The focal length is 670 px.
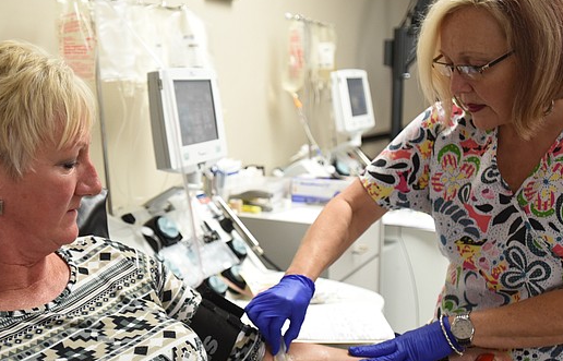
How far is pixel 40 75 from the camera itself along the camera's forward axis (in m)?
0.97

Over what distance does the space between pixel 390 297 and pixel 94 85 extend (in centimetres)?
167

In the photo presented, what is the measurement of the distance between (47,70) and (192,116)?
3.09ft

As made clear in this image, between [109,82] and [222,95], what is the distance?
0.72 meters

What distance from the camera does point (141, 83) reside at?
2.01 m

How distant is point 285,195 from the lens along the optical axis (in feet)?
8.74

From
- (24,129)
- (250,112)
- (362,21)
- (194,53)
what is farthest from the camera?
(362,21)

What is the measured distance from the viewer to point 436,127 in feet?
4.64

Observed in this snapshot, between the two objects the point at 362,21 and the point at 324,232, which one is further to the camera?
the point at 362,21

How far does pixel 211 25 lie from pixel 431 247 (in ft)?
4.10

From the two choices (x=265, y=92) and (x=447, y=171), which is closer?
(x=447, y=171)

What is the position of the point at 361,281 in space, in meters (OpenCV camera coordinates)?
(0.30, 0.38, 2.51)

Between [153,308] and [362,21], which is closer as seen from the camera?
[153,308]

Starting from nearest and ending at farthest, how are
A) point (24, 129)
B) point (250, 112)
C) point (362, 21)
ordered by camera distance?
point (24, 129) < point (250, 112) < point (362, 21)

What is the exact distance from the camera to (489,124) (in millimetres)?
1258

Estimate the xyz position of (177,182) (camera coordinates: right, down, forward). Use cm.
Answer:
(-37, 1, 236)

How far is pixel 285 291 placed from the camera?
131 cm

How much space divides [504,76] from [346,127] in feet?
6.39

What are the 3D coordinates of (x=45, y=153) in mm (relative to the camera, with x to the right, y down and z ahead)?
(-350, -40, 979)

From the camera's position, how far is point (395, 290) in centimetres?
290

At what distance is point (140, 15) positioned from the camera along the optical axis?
75.0 inches

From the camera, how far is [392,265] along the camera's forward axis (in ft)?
9.37

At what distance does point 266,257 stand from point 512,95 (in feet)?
4.02
